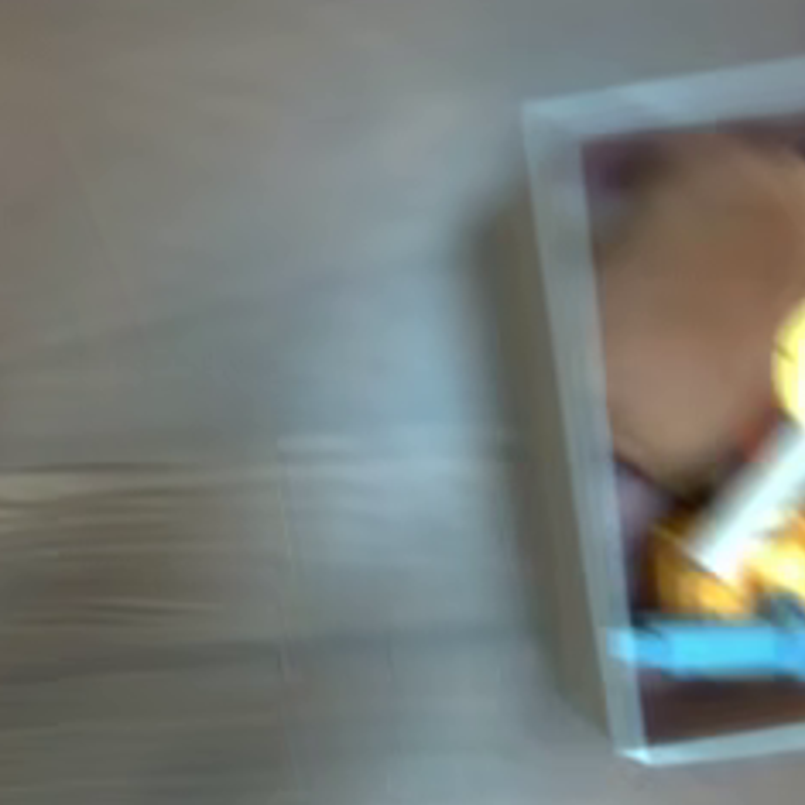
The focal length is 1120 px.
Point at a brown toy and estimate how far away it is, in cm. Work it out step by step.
Position in the image: (731, 241)
Edges: (618, 455), (781, 149)
Size in the image = √((781 − 618)² + (455 − 149)²) = 347 px
True size ≈ 10.4 cm
Distance = focal length × true size / size in the image = 1120 × 10.4 / 347 = 33.6 cm
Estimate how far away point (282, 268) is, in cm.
41.7
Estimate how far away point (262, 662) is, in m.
0.424
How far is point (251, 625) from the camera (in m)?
0.423
